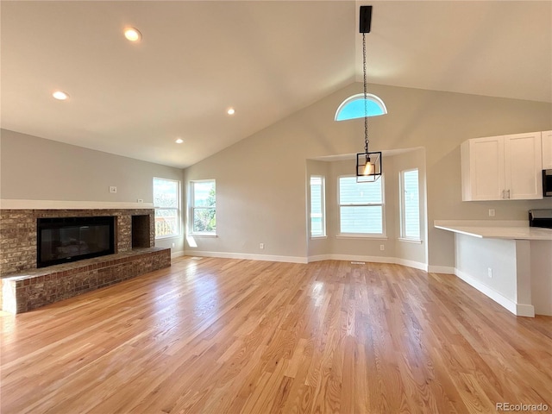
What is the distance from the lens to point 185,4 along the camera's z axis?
238cm

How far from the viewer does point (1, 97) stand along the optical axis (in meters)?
2.81

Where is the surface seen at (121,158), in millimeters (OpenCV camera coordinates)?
(-3272, -1030, 4898)

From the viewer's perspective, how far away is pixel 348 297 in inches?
132

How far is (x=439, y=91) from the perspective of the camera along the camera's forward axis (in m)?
4.43

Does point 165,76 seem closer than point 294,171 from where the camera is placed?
Yes

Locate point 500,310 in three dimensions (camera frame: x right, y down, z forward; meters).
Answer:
(2.79, 1.28, 2.88)

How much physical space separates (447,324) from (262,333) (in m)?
2.02

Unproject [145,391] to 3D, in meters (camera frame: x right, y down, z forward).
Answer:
(-0.93, 1.31, 1.65)

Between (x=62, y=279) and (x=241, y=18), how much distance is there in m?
4.28

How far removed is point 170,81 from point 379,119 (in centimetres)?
394

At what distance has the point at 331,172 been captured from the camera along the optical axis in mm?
5762

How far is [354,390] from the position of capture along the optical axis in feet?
5.37

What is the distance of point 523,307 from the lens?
270 cm

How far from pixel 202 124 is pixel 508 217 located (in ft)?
19.1

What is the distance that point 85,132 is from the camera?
384 centimetres

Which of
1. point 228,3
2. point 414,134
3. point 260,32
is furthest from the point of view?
point 414,134

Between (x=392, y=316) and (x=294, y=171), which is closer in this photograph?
(x=392, y=316)

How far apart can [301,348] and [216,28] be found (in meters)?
3.58

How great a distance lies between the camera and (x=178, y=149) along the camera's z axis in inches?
209

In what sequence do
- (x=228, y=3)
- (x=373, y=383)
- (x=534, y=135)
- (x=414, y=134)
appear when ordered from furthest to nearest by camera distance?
1. (x=414, y=134)
2. (x=534, y=135)
3. (x=228, y=3)
4. (x=373, y=383)

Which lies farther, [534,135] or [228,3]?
[534,135]

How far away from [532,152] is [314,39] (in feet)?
12.3
